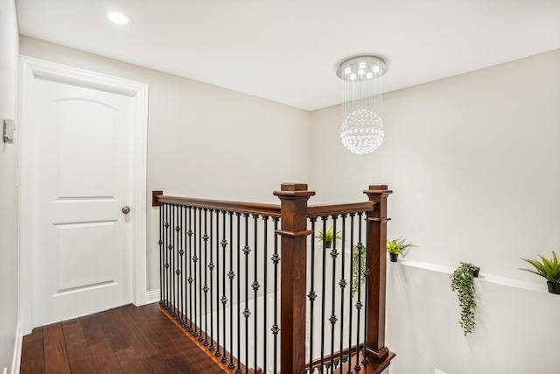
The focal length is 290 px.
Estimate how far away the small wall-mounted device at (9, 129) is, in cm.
128.9
